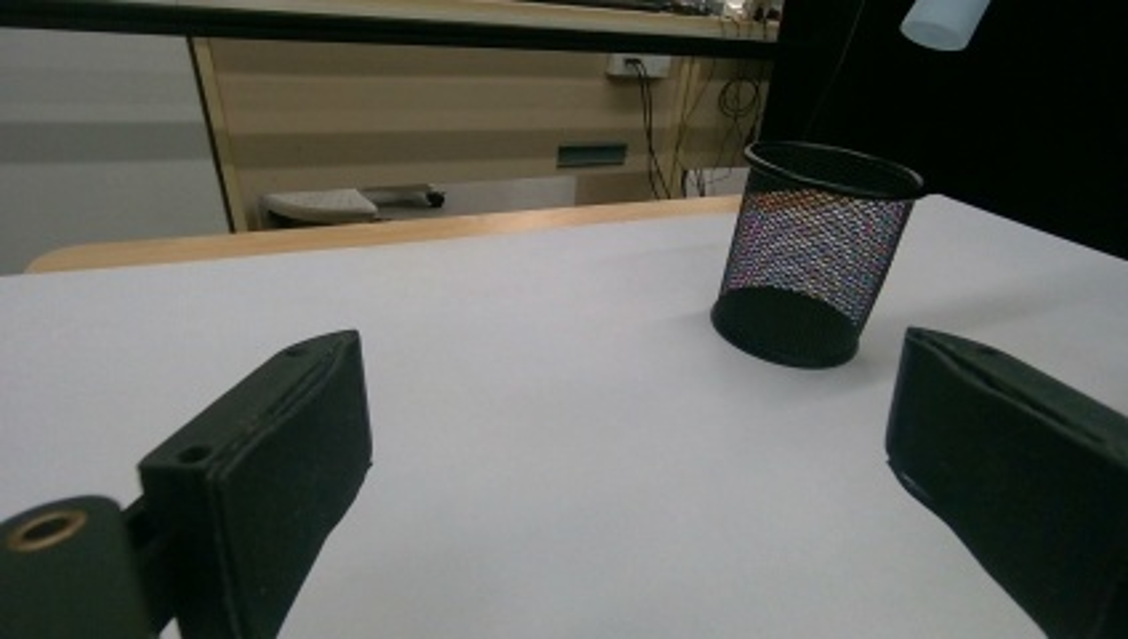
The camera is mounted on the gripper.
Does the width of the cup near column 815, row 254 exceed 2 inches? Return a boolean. True
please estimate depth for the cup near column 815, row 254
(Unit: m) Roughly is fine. Roughly 0.27 meters.
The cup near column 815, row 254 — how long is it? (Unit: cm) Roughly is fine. Roughly 12 centimeters.
